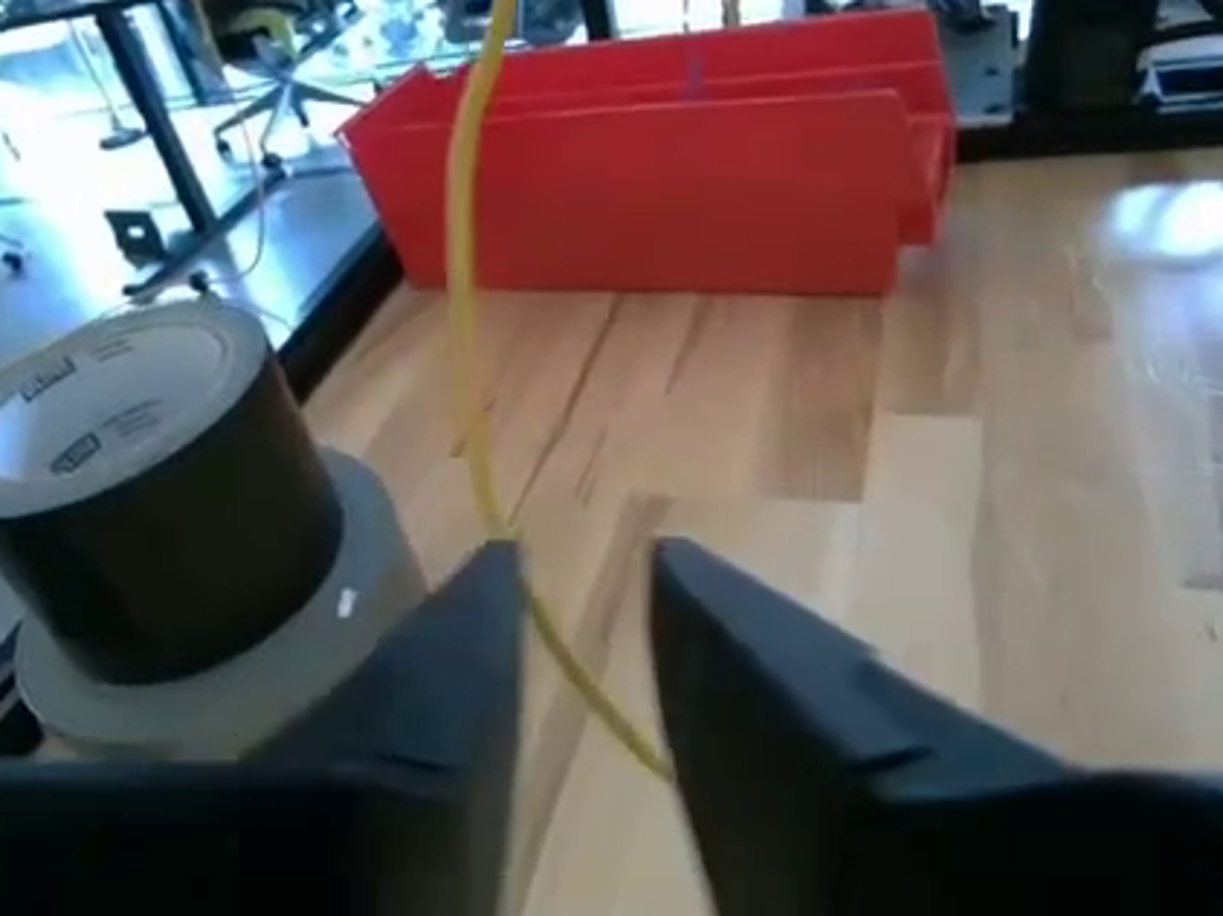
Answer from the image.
The width across the black spool at pixel 143,505 works out to 4 inches.
By my estimate, the black spool at pixel 143,505 is 10 inches from the camera.
The estimated depth of the red bin at pixel 717,160 from the camera is 17 inches.
